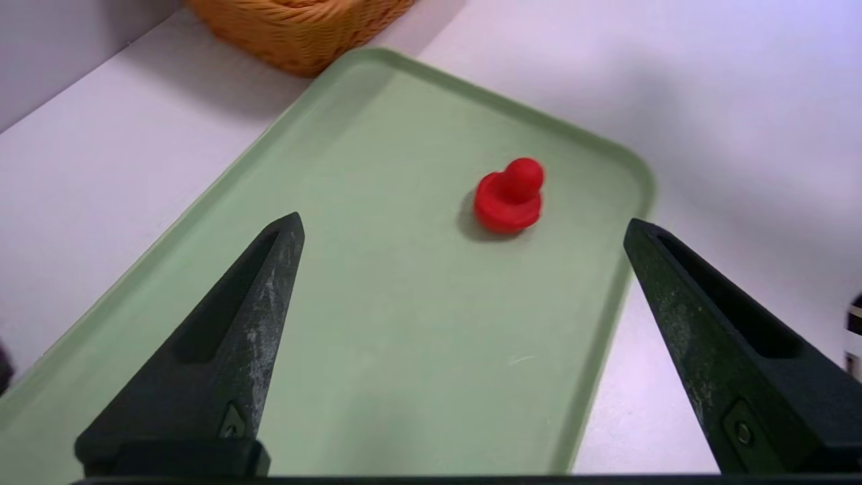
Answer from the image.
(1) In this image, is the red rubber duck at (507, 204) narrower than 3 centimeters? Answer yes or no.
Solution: no
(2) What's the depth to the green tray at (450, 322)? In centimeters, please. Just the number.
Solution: 26.2
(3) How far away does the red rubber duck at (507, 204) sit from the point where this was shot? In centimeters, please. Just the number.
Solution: 27.9
